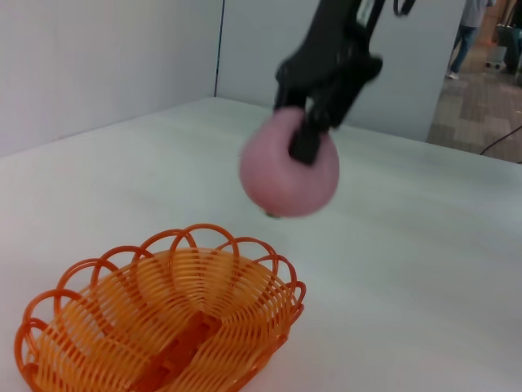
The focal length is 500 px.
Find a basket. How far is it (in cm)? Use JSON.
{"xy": [162, 322], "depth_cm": 28.0}
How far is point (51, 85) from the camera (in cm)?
52.4
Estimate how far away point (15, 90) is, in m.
0.482
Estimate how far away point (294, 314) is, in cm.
25.7
